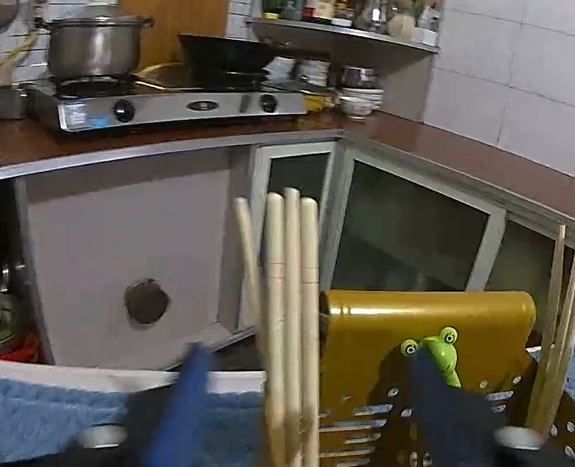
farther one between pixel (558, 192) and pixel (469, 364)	Pixel (558, 192).
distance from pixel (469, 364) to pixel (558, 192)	109.4 cm.
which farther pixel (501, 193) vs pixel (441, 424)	Pixel (501, 193).
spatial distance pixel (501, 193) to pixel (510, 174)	19.8 cm.
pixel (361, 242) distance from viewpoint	137.2 cm.
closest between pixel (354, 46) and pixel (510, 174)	Pixel (510, 174).
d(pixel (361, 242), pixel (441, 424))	130.2 cm.
